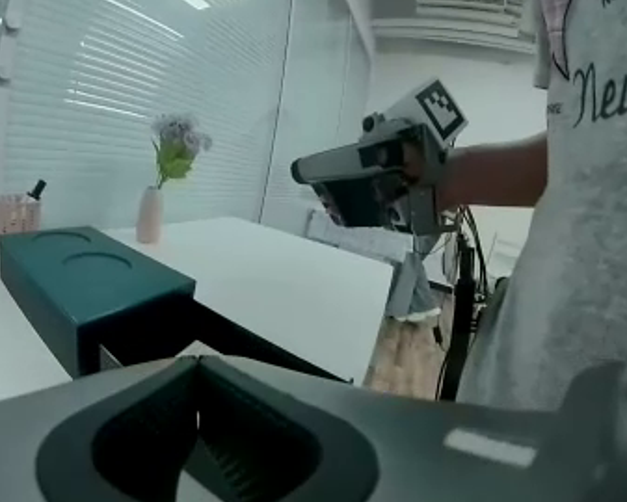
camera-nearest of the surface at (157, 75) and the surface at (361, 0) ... the surface at (157, 75)
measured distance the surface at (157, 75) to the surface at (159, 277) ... 611 mm
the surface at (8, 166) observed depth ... 289 mm
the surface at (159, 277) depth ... 274 mm
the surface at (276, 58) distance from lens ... 1093 mm
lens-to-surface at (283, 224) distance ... 1635 mm
